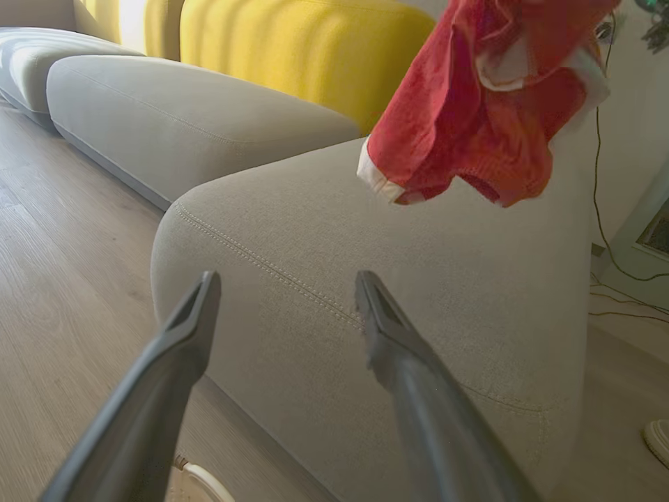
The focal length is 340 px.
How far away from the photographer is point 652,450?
70.4 cm

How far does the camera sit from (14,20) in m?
1.764

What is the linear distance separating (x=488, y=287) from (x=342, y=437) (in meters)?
0.233

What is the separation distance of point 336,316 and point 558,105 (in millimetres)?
258

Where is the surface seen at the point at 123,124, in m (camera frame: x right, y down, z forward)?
(-0.621, -0.374, 0.920)

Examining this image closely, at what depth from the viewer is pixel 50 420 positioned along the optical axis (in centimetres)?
49.1

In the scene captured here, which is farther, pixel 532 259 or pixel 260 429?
pixel 260 429

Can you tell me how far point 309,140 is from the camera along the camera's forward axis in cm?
88.7

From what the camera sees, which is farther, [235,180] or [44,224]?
[44,224]

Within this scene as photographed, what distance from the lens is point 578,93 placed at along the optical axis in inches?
9.42

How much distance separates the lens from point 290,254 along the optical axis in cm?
40.3

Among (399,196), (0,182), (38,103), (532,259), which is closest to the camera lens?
(399,196)

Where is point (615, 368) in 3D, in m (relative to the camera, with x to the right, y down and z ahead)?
(0.697, 0.292, 0.901)

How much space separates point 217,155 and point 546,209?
0.658m

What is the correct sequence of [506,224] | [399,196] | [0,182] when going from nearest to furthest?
1. [399,196]
2. [506,224]
3. [0,182]

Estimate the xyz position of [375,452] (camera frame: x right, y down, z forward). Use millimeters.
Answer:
(42, 209, 361)

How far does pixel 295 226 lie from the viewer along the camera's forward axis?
1.419 ft

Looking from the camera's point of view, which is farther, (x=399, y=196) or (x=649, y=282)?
(x=649, y=282)

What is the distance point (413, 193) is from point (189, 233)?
0.307 meters

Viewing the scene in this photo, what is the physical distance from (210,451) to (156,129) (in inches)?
29.74

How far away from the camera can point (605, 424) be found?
0.751 m

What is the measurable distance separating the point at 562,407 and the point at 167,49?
1.980m

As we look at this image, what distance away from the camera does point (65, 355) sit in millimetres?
584
